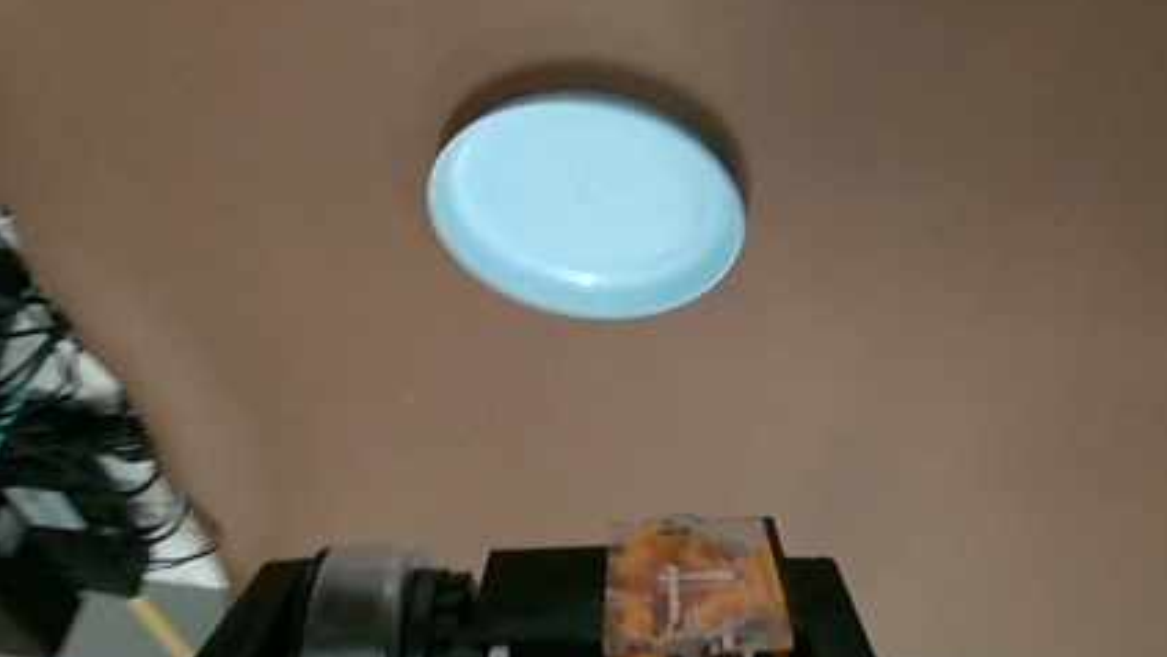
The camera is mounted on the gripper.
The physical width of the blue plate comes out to 0.190 m.
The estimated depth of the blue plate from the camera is 0.654 m.
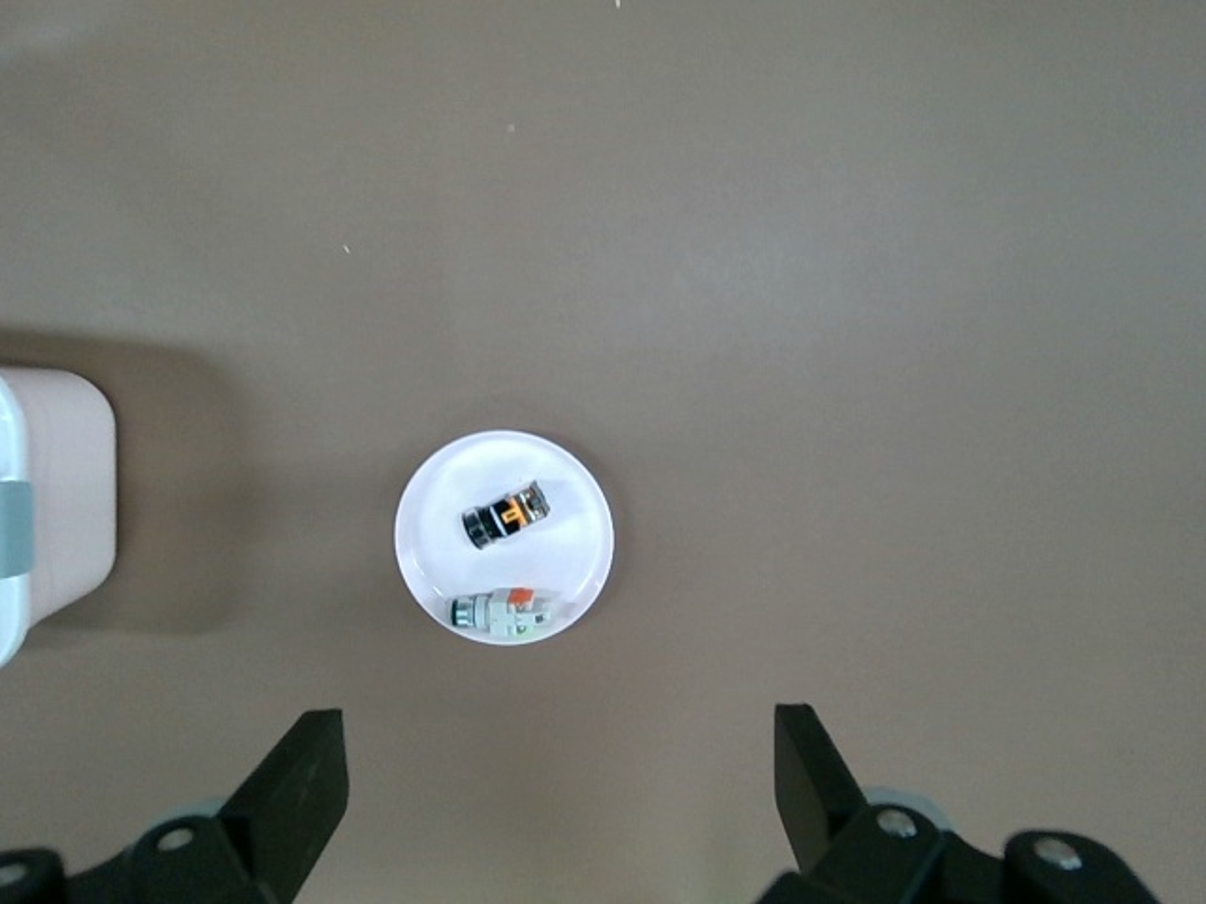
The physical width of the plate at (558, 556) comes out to 0.185 m.
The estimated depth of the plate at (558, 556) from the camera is 0.629 m.
